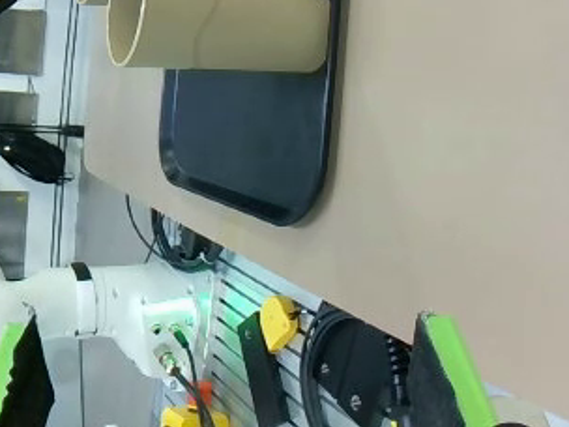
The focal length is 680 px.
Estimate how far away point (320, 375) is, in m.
0.72
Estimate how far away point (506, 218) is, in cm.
35.4
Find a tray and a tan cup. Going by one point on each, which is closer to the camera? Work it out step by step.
Tray: at (246, 135), depth ≈ 63.3 cm
Tan cup: at (180, 14), depth ≈ 44.4 cm
Compare the depths: 44.4 < 63.3
Closer to the camera: tan cup
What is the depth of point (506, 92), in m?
0.36
